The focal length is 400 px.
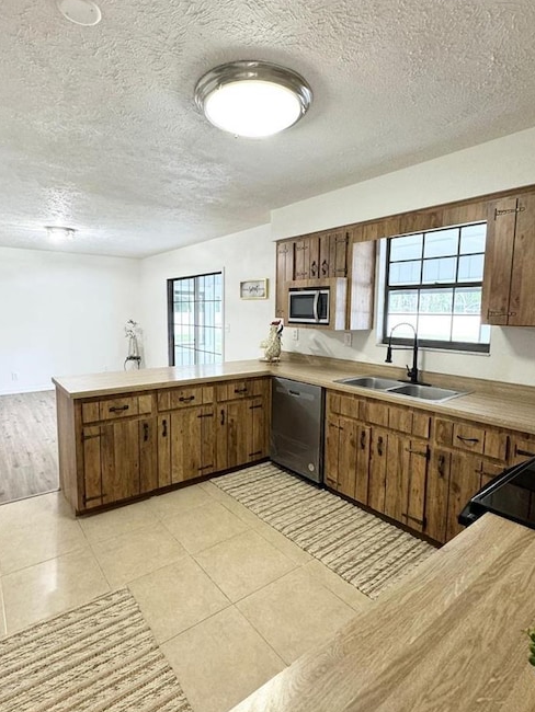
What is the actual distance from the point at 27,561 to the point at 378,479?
2280 mm

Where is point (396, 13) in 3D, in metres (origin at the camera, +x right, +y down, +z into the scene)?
(0.45, -1.20, 1.40)

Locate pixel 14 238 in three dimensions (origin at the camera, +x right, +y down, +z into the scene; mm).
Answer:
(-3644, -1699, 5618)

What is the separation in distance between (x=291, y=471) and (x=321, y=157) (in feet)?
8.40

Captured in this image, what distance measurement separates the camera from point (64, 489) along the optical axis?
313cm

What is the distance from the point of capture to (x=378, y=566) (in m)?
2.35

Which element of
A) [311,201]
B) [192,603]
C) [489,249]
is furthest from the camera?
[311,201]

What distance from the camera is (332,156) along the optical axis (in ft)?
8.86

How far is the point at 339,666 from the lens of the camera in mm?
696

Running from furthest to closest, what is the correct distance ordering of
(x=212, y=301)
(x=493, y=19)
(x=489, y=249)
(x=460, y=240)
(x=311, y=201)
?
(x=212, y=301) > (x=311, y=201) > (x=460, y=240) > (x=489, y=249) > (x=493, y=19)

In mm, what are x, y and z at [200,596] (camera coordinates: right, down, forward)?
(-355, 1255, 2095)

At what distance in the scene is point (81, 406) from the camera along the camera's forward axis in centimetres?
269

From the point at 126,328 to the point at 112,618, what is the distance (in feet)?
21.4

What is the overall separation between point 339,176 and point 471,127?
104 cm

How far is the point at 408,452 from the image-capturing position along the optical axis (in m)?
2.64

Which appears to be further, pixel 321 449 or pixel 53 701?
pixel 321 449

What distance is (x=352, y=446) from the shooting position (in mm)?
3001

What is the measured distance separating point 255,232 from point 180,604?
4.03 m

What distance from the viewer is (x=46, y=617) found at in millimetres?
1933

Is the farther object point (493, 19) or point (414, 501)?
point (414, 501)

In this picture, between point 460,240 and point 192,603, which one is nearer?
point 192,603

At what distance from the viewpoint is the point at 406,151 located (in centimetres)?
266

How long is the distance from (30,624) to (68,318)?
20.1 feet
